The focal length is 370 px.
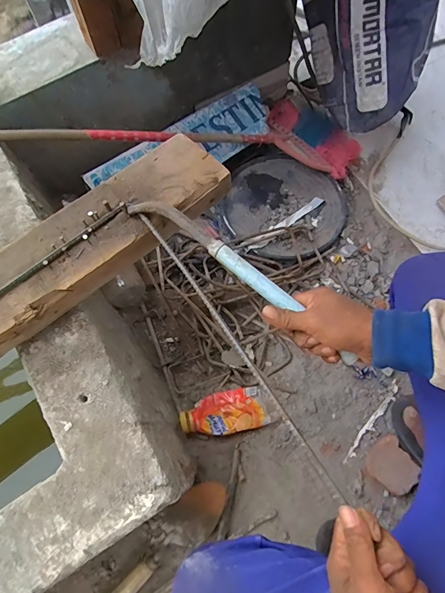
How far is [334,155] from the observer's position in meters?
0.897

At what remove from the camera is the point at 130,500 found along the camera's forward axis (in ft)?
1.393

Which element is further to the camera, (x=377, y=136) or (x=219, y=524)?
(x=377, y=136)

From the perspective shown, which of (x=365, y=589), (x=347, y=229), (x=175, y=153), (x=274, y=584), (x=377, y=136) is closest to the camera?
(x=365, y=589)

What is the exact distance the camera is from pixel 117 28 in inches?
25.17

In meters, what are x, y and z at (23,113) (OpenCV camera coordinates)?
(-0.361, -0.331, 0.663)

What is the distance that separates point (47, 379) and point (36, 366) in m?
0.026

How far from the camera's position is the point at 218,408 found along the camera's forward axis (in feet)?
2.333

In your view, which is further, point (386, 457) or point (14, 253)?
point (386, 457)

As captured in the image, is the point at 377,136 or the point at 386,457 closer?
the point at 386,457

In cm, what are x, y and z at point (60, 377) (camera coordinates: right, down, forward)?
(-21.1, 10.6, 47.7)

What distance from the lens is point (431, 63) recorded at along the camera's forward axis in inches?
40.50

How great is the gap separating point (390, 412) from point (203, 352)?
39.1 centimetres

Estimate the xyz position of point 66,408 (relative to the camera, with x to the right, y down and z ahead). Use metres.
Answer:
(-0.197, 0.142, 0.463)

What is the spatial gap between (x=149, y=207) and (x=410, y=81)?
1.997 ft

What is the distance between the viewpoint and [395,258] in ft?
2.743

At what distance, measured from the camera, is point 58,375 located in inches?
18.82

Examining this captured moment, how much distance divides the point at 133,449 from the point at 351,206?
2.399 feet

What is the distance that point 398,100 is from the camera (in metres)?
0.728

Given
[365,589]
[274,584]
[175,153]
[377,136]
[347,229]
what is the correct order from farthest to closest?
[377,136] → [347,229] → [175,153] → [274,584] → [365,589]

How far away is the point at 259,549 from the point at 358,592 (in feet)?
0.571

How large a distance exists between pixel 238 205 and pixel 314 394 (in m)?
0.460

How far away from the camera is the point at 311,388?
2.435 feet
